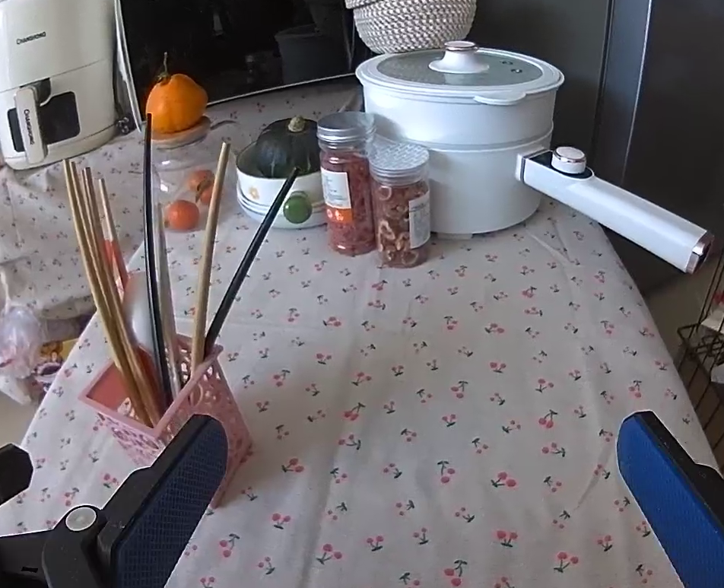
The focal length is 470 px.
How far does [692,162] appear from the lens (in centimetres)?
64.0

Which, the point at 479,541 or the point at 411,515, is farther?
the point at 411,515

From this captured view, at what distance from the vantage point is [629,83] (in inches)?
20.20

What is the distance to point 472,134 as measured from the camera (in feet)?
1.399

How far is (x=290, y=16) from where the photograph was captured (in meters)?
0.600

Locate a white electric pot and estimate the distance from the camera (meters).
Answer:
(460, 144), 0.436 meters

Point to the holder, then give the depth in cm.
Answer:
[171, 411], 24.6 cm

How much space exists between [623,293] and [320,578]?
0.386 meters

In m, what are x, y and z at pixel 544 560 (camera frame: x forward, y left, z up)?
(0.244, -0.109, -0.170)

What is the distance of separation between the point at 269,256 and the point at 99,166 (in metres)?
0.379

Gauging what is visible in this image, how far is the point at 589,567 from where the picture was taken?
233 millimetres

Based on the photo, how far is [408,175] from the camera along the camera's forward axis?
42.1 cm

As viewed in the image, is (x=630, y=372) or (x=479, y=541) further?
(x=630, y=372)

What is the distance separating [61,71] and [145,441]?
24.15 inches

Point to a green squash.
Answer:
(285,167)

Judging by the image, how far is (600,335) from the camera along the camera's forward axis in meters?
0.388

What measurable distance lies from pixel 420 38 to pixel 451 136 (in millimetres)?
174

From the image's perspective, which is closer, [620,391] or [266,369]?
[620,391]

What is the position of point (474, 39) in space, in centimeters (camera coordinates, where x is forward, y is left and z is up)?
(78.6, -20.4, 49.0)

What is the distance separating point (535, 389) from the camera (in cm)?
35.6
